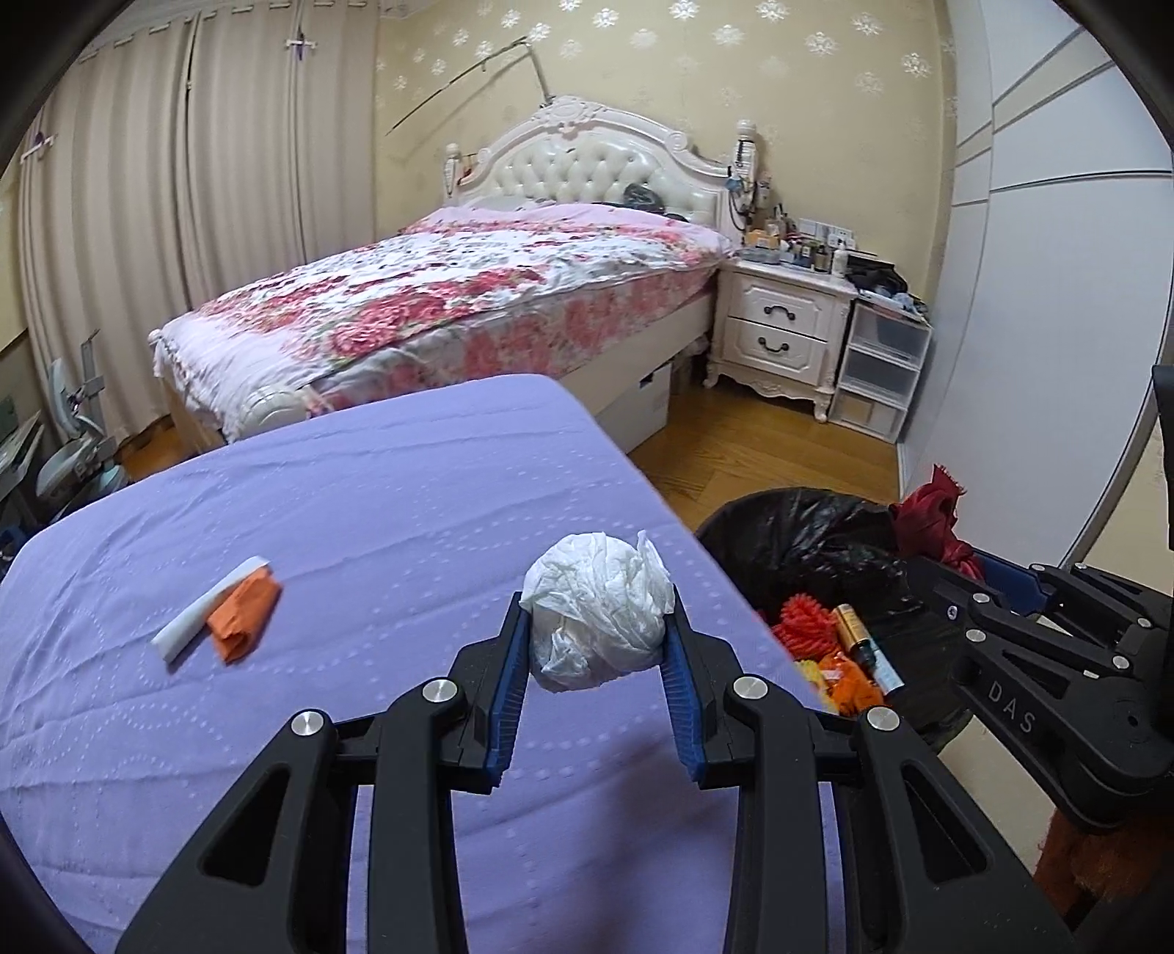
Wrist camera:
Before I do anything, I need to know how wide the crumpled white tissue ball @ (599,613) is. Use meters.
~0.035 meters
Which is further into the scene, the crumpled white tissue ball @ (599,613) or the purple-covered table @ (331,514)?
the purple-covered table
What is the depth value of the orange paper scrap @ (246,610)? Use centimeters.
~17.8 centimeters
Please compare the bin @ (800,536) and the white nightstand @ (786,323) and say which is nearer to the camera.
the bin
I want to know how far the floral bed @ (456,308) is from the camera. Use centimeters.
~67.2 centimeters
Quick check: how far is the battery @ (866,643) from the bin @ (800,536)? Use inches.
~4.8 inches
